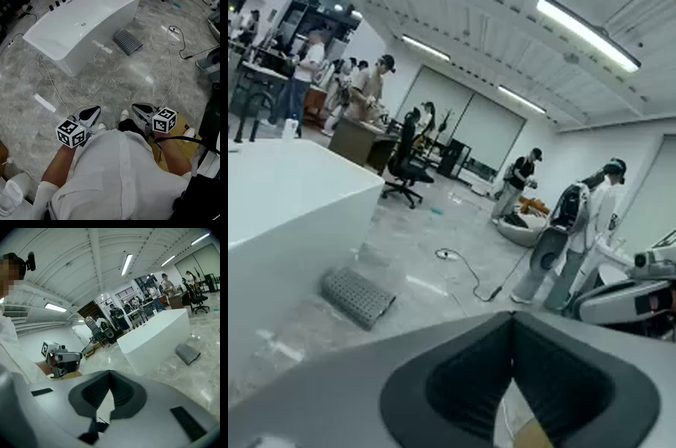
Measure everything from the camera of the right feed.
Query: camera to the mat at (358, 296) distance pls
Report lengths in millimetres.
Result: 1296 millimetres
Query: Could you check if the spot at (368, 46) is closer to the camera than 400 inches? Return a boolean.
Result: true
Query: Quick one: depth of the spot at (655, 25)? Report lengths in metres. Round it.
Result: 1.07 metres
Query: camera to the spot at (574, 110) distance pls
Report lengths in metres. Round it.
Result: 4.02 metres
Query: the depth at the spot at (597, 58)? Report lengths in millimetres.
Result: 2111 millimetres
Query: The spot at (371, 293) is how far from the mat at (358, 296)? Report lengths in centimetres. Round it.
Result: 10 centimetres
